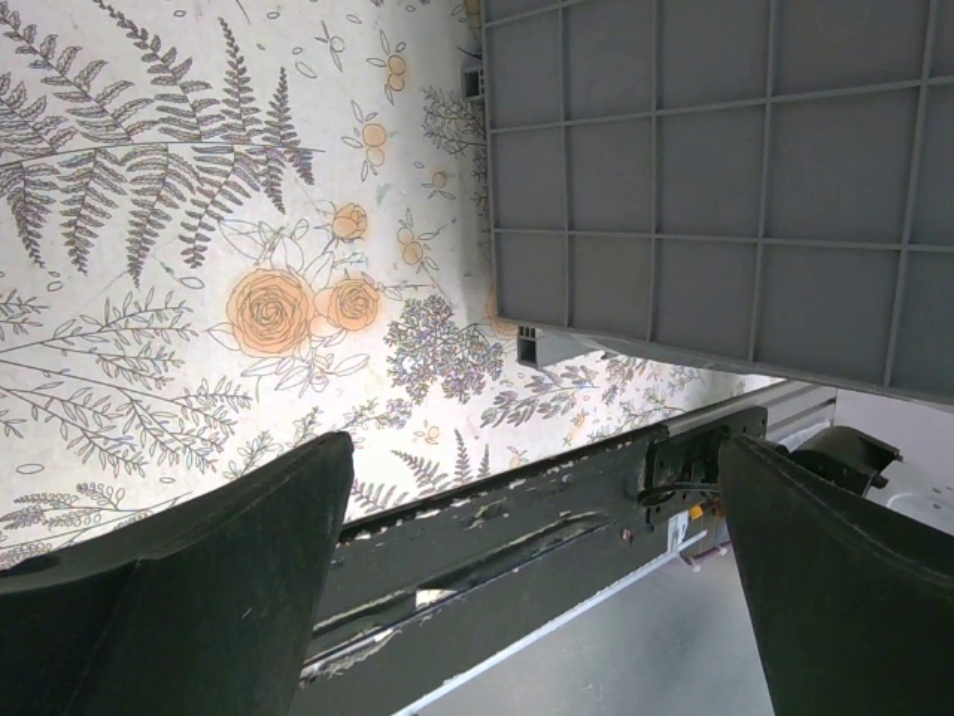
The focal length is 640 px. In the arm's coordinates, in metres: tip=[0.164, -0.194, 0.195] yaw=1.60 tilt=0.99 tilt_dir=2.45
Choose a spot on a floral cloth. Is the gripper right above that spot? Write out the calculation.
Floral cloth: at (201, 294)
Spot straight below the gripper: (231, 347)
Offset right in the image ≈ -0.010 m
Offset up in the image ≈ 0.024 m
Image right, in the arm's axes = (cos(yaw), sin(yaw)) = (cos(1.60), sin(1.60)) = (-0.029, 1.000)
Image up, in the arm's axes = (-sin(yaw), cos(yaw)) = (-1.000, -0.029)
Move = offset right × image right + offset up × image up = -0.010 × (-0.029, 1.000) + 0.024 × (-1.000, -0.029) = (-0.024, -0.011) m
Target = tip + move = (0.164, -0.194) + (-0.024, -0.011) = (0.140, -0.205) m
Length of the move = √((-0.024)² + (-0.011)²) = 0.026 m
Lined up (within 0.02 m)? 0.026 ≥ 0.02, so no
